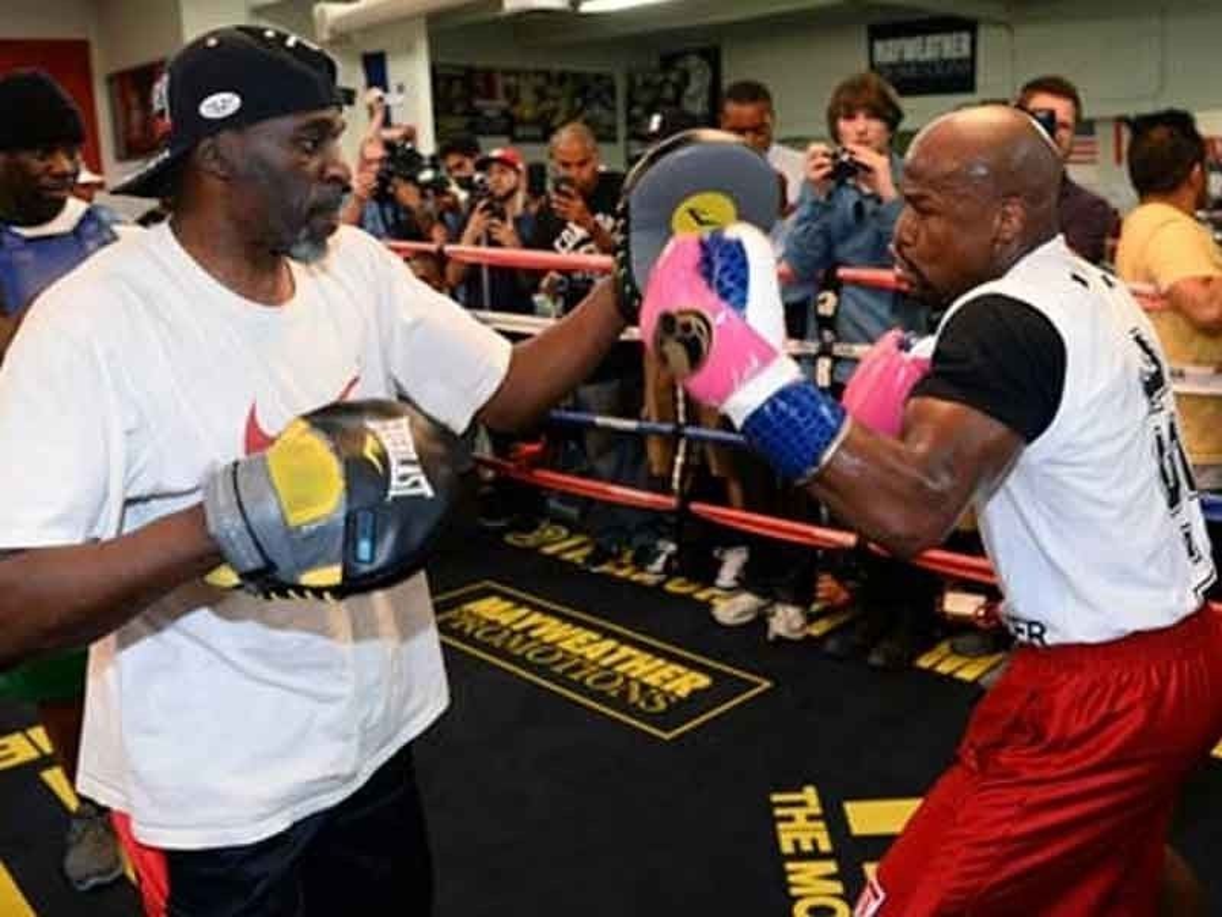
Depth comparison between the black sneaker at (90, 848) and the black backwards cap at (234, 90): which is farther?

The black sneaker

Along its longest axis, how long is the black backwards cap at (234, 90), in cm?

30cm

What's the real length of the black focus mitt at (335, 502), longest dimension, in cm?

31cm

Grasp planning: width of the black sneaker at (90, 848), in cm?

10cm

I need the width of the black focus mitt at (335, 502). Report lengths in cm.

20cm

